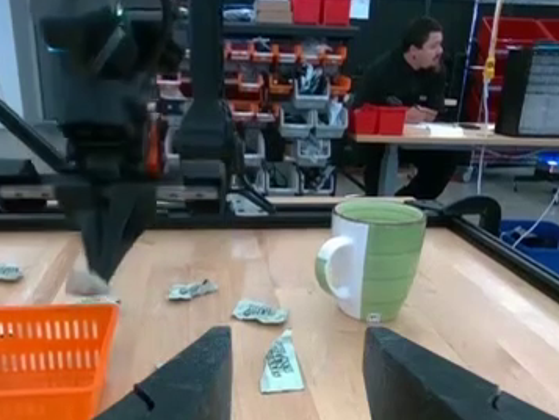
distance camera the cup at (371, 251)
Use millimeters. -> 454 millimeters
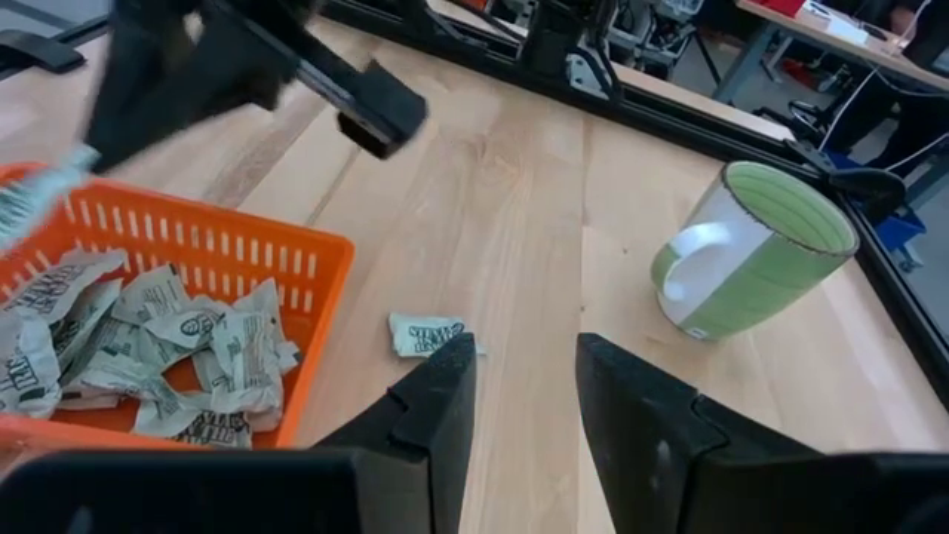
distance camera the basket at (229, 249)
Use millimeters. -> 232 millimeters
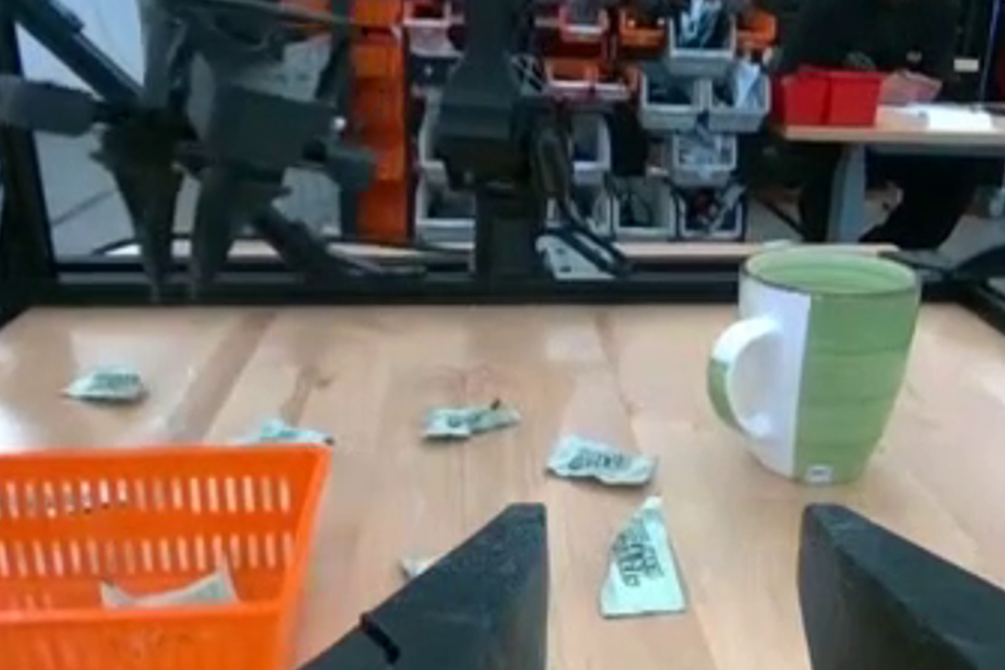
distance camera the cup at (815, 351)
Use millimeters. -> 453 millimeters
